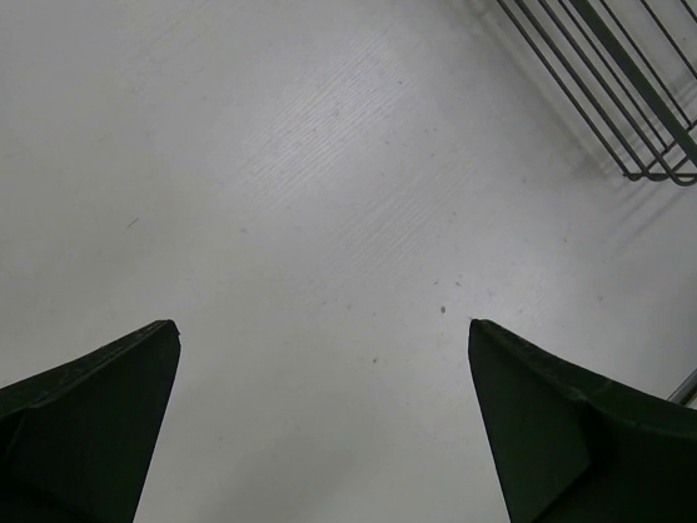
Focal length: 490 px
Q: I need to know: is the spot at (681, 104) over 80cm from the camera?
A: nope
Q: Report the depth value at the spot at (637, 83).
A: 31.8cm
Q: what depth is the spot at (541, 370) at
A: 9.9cm
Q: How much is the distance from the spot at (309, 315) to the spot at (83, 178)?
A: 19.8cm
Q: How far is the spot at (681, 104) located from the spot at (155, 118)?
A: 44.4cm
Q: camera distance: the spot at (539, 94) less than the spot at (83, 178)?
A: nope
